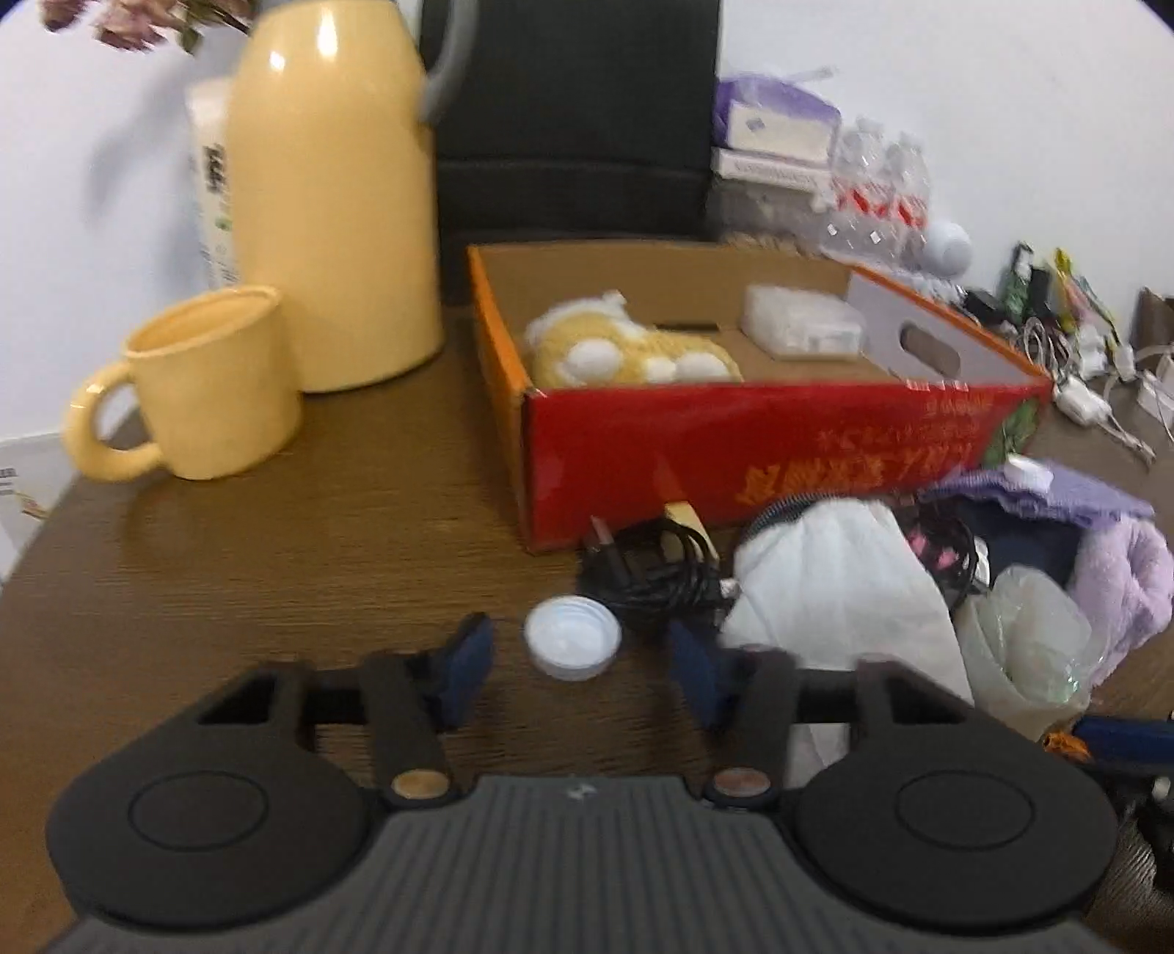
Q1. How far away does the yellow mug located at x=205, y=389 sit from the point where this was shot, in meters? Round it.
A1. 0.21 meters

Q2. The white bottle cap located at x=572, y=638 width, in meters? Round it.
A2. 0.03 meters

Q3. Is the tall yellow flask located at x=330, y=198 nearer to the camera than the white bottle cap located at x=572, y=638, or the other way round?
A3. the white bottle cap

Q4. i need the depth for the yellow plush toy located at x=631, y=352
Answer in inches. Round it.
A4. 10 inches

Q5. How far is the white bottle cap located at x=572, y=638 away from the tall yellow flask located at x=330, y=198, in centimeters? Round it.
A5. 26 centimeters

